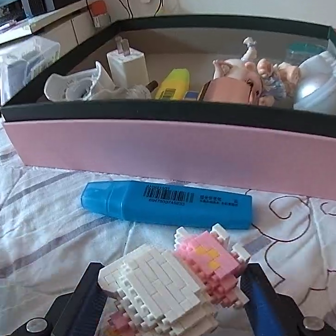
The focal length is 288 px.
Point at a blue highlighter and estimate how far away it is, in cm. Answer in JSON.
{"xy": [166, 204], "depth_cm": 15.8}
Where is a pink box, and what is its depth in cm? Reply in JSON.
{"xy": [201, 159], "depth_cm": 17.0}
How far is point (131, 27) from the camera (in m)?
0.328
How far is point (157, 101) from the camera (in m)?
0.151
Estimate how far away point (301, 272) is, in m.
0.133
